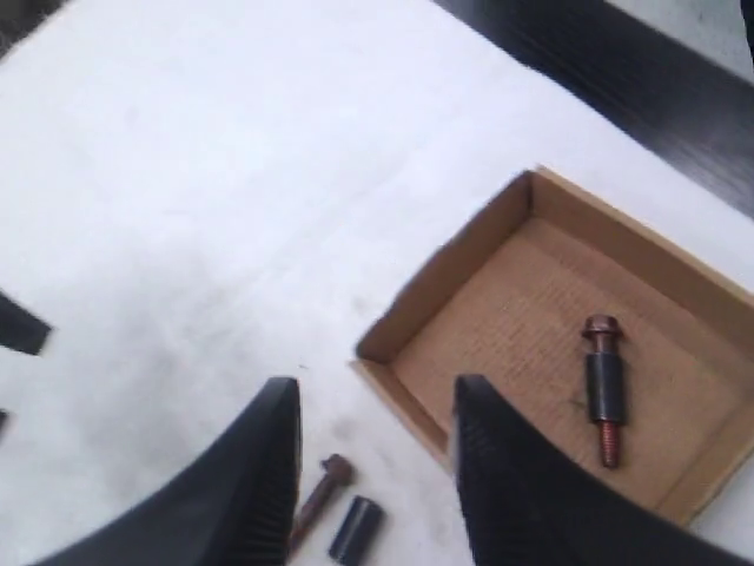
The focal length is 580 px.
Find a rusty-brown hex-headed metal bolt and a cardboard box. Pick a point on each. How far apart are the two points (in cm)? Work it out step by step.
Rusty-brown hex-headed metal bolt: at (606, 392), depth ≈ 28.1 cm
Cardboard box: at (501, 301), depth ≈ 32.9 cm
Offset in the image plane ≈ 5.7 cm
Depth offset = 32.9 − 28.1 = 4.8 cm
Straight-line distance = √(offset in the image plane² + depth offset²) = √(5.7² + 4.8²) = 7.5 cm
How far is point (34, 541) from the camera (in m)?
0.36
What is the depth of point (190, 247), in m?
0.41
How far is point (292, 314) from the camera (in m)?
0.37
